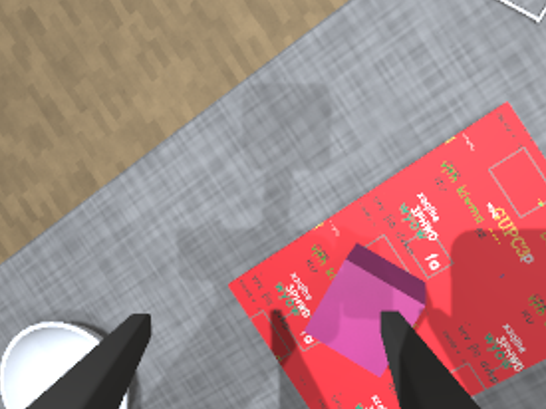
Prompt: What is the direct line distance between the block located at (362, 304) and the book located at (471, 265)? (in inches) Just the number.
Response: 2.9

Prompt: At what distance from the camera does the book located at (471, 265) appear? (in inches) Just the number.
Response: 11.5

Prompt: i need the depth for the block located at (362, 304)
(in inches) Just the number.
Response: 10.3

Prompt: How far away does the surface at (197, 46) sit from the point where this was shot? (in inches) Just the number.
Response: 50.0

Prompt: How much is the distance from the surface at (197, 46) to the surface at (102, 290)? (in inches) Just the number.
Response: 38.8

